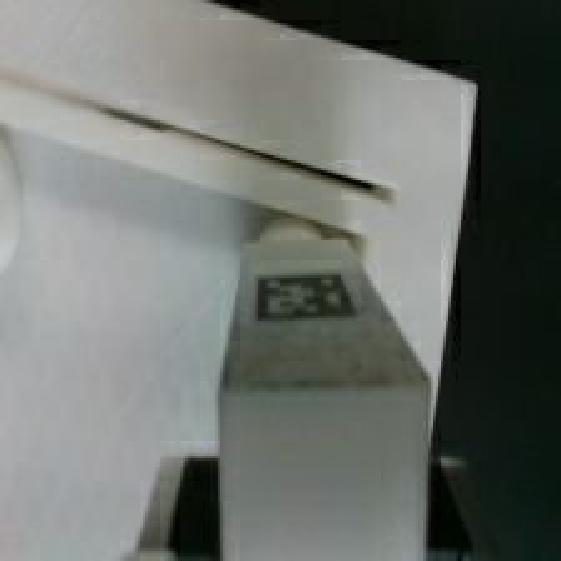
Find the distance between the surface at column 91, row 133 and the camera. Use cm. The surface at column 91, row 133 sits about 11.4 cm away.
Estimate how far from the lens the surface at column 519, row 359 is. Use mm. About 150 mm.
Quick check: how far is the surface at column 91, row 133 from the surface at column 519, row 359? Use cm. The distance is about 15.4 cm.
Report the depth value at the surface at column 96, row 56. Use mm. It's 111 mm away.
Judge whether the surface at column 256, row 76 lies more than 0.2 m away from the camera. No
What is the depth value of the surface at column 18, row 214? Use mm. Maybe 142 mm.
